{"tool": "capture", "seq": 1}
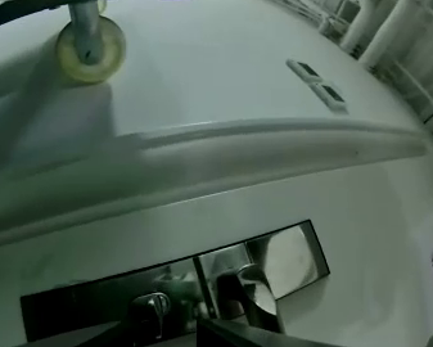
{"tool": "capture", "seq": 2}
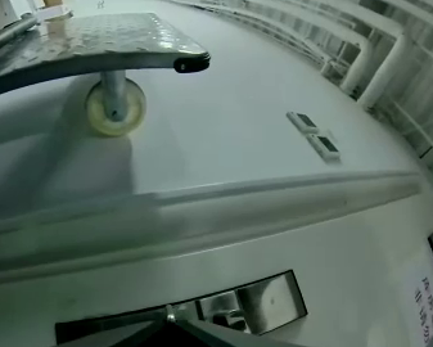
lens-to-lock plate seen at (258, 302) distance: 21.0 cm
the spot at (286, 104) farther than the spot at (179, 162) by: 32.5 cm
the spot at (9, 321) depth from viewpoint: 10.4 cm
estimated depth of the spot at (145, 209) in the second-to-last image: 18.2 cm
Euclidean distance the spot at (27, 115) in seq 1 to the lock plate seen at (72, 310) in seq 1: 34.8 cm
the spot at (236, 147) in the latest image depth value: 46.3 cm
